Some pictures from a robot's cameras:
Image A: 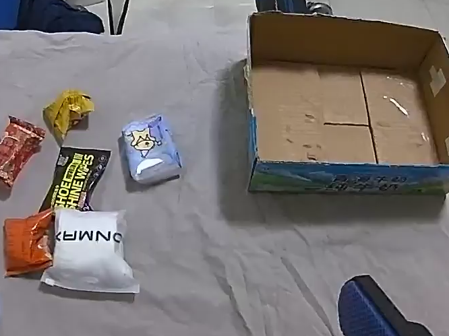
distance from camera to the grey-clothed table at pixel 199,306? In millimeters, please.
492 millimeters

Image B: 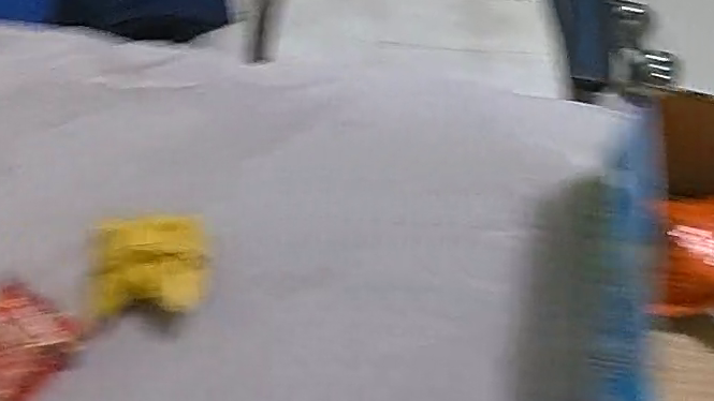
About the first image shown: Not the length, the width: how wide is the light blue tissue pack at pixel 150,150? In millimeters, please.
75 millimeters

